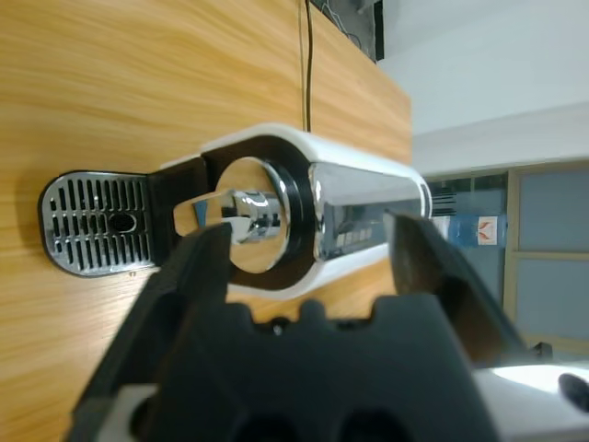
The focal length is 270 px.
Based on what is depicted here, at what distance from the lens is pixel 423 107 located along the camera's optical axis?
204.4cm

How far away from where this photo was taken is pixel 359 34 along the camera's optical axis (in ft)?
6.726

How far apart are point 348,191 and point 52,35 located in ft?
0.865

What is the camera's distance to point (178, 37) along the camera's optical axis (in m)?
0.286

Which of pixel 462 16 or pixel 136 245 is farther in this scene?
pixel 462 16

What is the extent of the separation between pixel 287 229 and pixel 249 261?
3.3 cm

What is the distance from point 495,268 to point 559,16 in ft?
5.754

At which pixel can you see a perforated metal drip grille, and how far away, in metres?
[88,225], 0.210 metres

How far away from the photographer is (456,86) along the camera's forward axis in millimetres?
1904

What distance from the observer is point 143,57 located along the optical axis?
0.259 metres

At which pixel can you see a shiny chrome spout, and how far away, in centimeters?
(249,216), 13.7 centimeters

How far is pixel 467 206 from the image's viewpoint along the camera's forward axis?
230.2 centimetres

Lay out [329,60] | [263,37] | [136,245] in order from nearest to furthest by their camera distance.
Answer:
[136,245] < [263,37] < [329,60]

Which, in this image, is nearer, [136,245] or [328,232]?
[328,232]

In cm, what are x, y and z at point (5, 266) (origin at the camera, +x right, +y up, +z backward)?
(-21.2, -2.0, -18.9)

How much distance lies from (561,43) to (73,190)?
2.450m

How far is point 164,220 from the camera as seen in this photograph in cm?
23.7

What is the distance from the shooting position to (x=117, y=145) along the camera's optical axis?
245 mm

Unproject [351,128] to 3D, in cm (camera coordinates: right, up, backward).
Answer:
(11.0, 24.1, -59.7)
